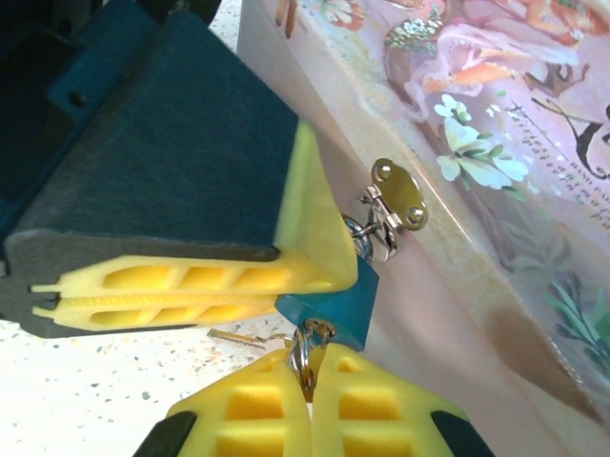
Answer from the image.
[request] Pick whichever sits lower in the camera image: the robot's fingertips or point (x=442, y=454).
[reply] point (x=442, y=454)
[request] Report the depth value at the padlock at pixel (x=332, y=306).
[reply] 9.6 centimeters
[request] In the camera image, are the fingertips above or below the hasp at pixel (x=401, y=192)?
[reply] below
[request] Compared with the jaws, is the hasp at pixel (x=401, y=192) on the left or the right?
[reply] right
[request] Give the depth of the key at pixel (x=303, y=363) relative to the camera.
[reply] 8.4 centimeters
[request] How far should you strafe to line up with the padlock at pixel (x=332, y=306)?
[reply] 0.5 centimeters to the right
